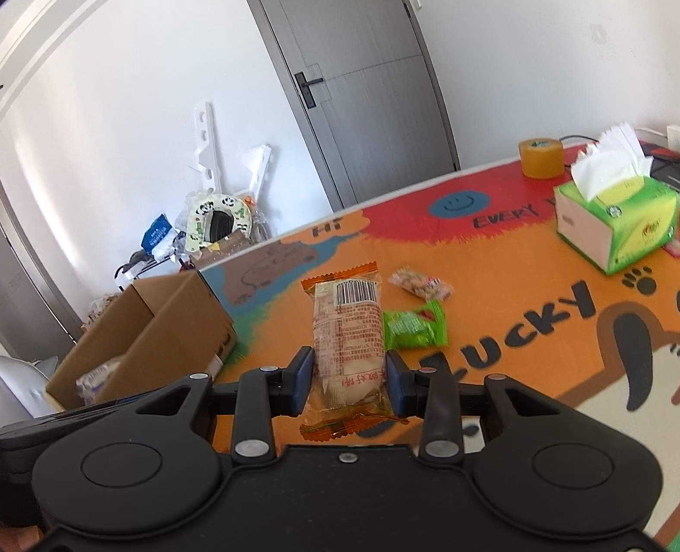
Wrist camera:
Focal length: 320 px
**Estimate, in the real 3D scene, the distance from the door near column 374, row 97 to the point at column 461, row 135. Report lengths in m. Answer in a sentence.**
The distance of the door near column 374, row 97 from the point at column 461, row 135 is about 0.55m.

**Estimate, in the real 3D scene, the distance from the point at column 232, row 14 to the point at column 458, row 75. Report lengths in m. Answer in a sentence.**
The distance of the point at column 232, row 14 from the point at column 458, row 75 is about 1.32m.

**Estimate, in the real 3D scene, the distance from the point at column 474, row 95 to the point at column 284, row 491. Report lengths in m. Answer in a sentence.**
The distance of the point at column 474, row 95 from the point at column 284, row 491 is about 1.66m.

